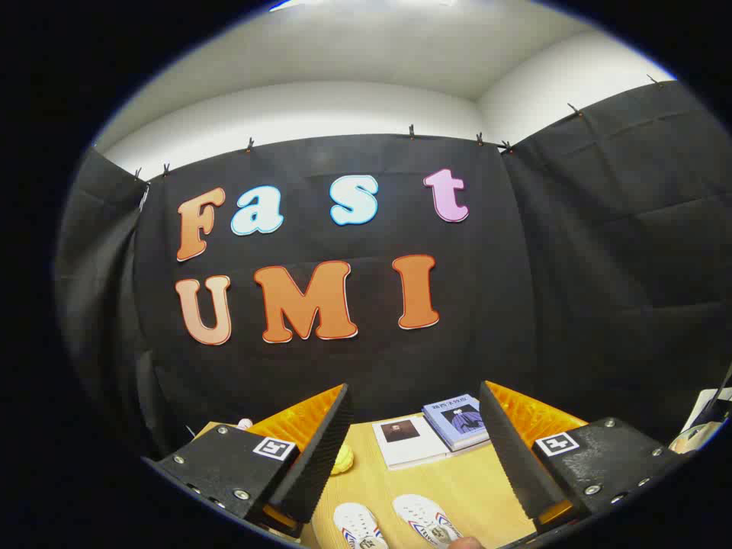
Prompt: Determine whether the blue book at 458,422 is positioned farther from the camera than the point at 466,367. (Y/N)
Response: N.

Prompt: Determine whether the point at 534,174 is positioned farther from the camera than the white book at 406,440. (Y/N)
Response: Y.

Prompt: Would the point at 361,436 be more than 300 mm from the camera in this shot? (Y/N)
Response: Y.

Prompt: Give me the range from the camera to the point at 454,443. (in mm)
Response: About 440 mm.

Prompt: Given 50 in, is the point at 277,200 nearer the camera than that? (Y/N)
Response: Y.

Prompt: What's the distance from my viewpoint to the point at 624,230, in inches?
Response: Estimated at 19.6 in.

